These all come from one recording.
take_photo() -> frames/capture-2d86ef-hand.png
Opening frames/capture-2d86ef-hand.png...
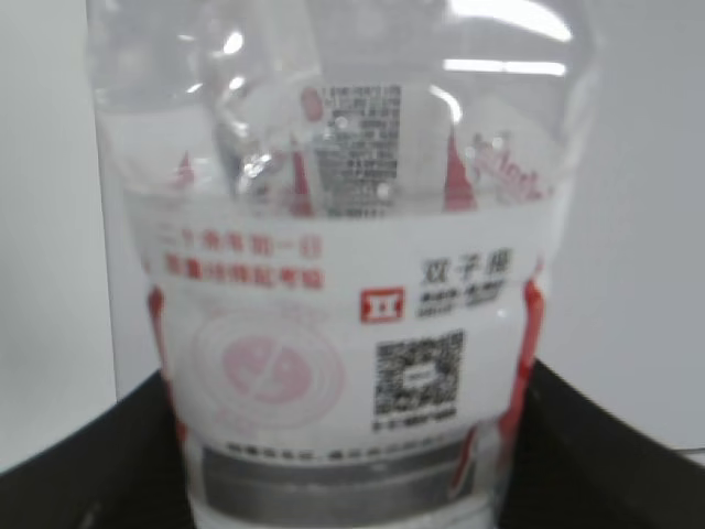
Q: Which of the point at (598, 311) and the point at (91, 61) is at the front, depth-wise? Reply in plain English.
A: The point at (598, 311) is in front.
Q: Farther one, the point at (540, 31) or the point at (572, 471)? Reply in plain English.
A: The point at (540, 31) sits farther back.
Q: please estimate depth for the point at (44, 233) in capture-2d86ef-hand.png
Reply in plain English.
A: Close to 301 mm.
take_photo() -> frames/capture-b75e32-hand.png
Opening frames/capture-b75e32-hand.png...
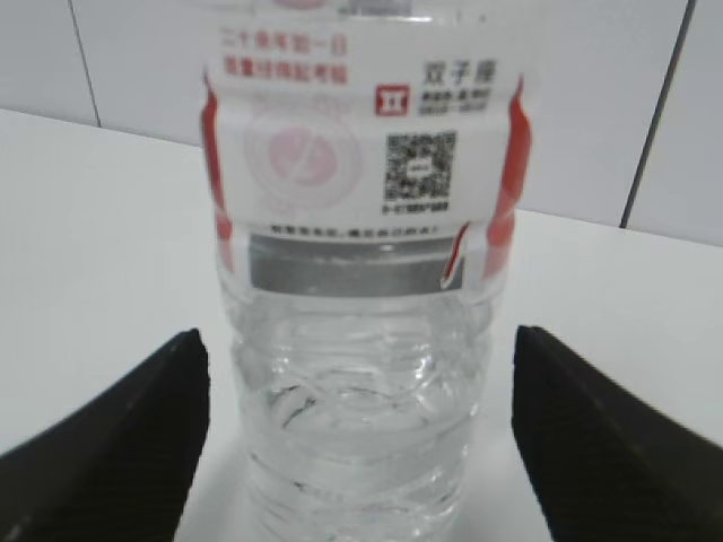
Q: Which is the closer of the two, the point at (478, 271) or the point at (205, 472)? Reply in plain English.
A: The point at (205, 472) sits closer.
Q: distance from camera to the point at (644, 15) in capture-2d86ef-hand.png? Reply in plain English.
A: I'd estimate 305 mm.
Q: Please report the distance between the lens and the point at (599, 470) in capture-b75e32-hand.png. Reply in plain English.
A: Around 82 mm.
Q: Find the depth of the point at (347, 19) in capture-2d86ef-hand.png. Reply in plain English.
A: The depth is 317 mm.
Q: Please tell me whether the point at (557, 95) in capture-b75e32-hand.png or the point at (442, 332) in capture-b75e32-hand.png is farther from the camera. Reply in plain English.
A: The more distant is the point at (557, 95) in capture-b75e32-hand.png.
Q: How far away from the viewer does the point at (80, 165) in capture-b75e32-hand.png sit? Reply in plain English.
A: Maybe 401 mm.
